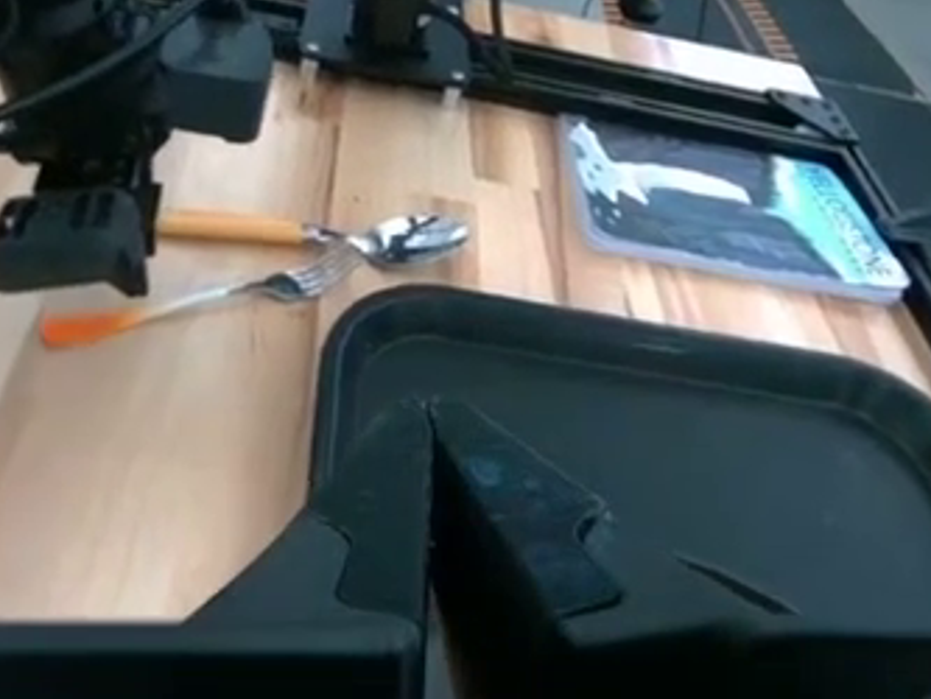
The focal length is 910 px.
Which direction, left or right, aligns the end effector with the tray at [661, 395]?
My answer: right.
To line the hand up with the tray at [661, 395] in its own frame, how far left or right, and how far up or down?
The gripper should go 16.6 cm to the right and 18.7 cm down.
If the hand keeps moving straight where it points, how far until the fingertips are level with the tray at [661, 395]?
35.6 cm from the fingertips.
